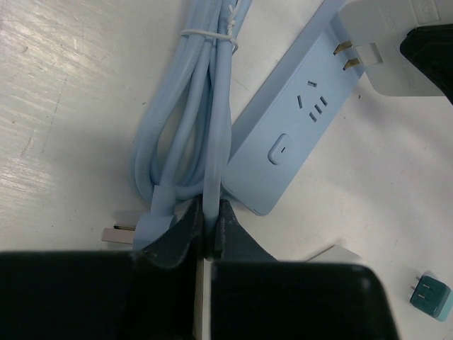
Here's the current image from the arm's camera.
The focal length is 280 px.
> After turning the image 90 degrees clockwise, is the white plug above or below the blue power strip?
below
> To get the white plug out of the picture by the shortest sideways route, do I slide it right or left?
right
